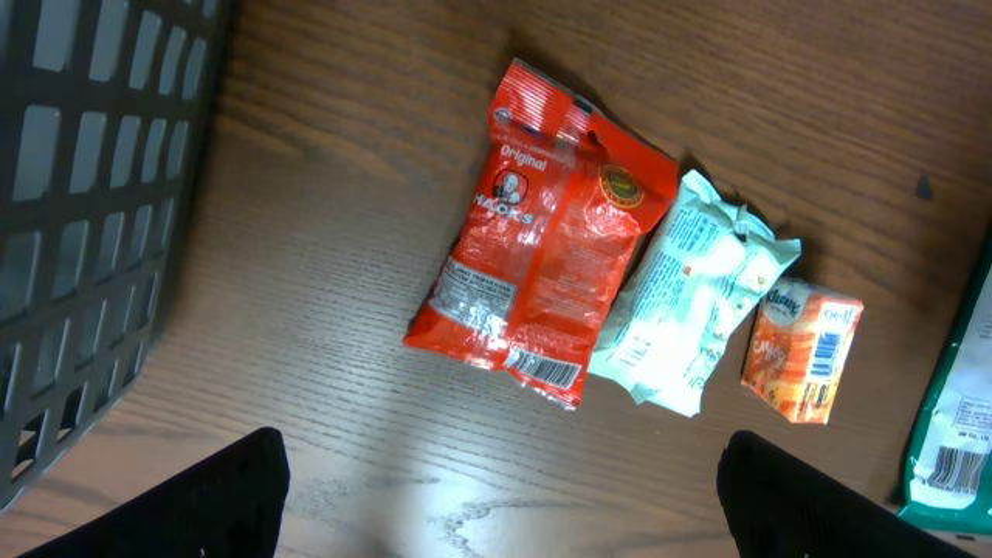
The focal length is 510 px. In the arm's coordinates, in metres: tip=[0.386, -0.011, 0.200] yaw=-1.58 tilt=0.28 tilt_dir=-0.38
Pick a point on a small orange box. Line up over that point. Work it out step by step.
Small orange box: pixel (808, 315)
Going straight down, the gripper lands at: (462, 279)
Offset right in the image ~ 0.186 m
Offset up in the image ~ -0.019 m
Image right, in the arm's axes = (cos(yaw), sin(yaw)) = (cos(-1.58), sin(-1.58)) = (-0.009, -1.000)
Image up, in the arm's axes = (-sin(yaw), cos(yaw)) = (1.000, -0.009)
Move = offset right * image right + offset up * image up = 0.186 * (-0.009, -1.000) + (-0.019) * (1.000, -0.009) = (-0.021, -0.186) m
Target = tip + move = (0.386, -0.011) + (-0.021, -0.186) = (0.365, -0.197) m
Length of the move = sqrt((-0.021)**2 + (-0.186)**2) = 0.187 m
Lined up before moving (within 0.02 m)? 0.187 >= 0.02, so no
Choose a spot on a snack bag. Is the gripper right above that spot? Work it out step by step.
Snack bag: pixel (577, 185)
Going straight down, the gripper lands at: (462, 279)
Offset right in the image ~ 0.059 m
Offset up in the image ~ 0.050 m
Image right, in the arm's axes = (cos(yaw), sin(yaw)) = (cos(-1.58), sin(-1.58)) = (-0.009, -1.000)
Image up, in the arm's axes = (-sin(yaw), cos(yaw)) = (1.000, -0.009)
Move = offset right * image right + offset up * image up = 0.059 * (-0.009, -1.000) + 0.050 * (1.000, -0.009) = (0.049, -0.059) m
Target = tip + move = (0.386, -0.011) + (0.049, -0.059) = (0.435, -0.070) m
Length of the move = sqrt(0.049**2 + (-0.059)**2) = 0.077 m
Lined up (within 0.02 m)? 0.077 >= 0.02, so no
